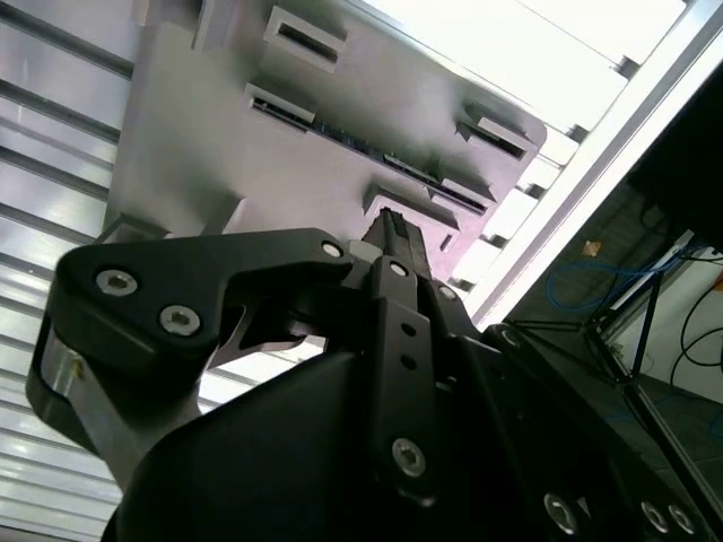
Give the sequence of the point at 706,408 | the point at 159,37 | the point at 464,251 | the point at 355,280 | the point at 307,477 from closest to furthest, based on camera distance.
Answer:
the point at 307,477
the point at 355,280
the point at 159,37
the point at 464,251
the point at 706,408

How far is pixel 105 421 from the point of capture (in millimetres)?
72

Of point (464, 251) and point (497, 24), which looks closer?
point (497, 24)

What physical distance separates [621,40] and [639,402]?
1059mm

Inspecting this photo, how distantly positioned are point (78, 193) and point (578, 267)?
50.90 inches

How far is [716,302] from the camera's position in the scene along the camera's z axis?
3.876 ft

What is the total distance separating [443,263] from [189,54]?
19.1 centimetres

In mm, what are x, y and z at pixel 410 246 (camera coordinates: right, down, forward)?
(17, -7, 153)

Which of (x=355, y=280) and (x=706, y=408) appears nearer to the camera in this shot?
(x=355, y=280)

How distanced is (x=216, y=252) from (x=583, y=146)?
241 millimetres

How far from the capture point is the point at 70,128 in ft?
0.84

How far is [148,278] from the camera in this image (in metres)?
0.08

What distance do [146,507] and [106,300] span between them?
0.03 m

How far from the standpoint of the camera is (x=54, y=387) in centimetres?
8.2

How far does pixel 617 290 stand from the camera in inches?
52.10

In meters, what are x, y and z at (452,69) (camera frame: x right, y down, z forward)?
(0.049, -0.105, 0.236)

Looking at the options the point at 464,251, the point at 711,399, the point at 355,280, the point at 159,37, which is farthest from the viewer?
the point at 711,399

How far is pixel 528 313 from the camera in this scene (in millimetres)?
1374

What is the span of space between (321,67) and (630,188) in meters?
1.19

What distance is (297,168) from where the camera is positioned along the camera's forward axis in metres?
0.26

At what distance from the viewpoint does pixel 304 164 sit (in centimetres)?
25.9

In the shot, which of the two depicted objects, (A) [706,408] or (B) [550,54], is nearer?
(B) [550,54]

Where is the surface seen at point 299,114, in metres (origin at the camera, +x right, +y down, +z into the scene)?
(-0.030, -0.075, 0.221)
